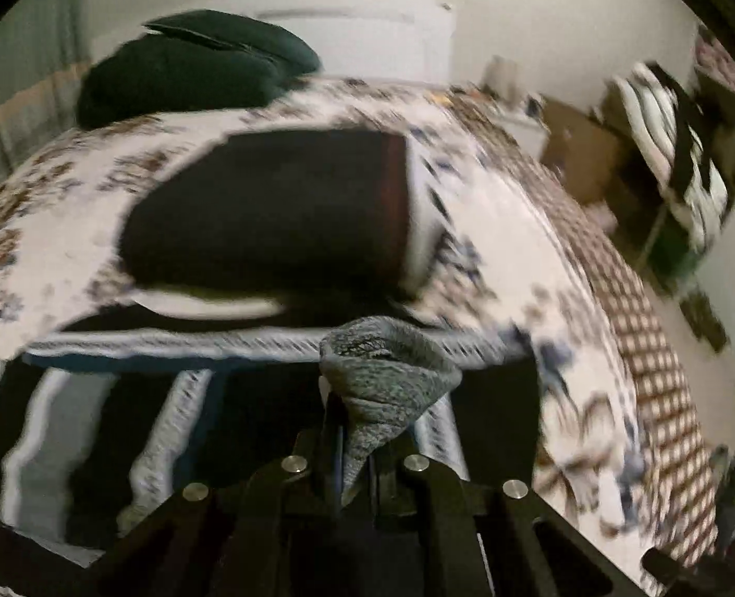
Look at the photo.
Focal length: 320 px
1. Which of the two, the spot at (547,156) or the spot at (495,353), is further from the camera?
spot at (547,156)
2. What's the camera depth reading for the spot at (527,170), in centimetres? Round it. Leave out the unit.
58
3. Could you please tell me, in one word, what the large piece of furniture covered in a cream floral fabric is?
Bed
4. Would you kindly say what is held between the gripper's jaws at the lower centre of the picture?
A grey, speckled piece of fabric
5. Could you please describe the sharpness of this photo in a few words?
Somewhat blurry and grainy
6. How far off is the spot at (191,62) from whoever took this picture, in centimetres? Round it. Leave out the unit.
63
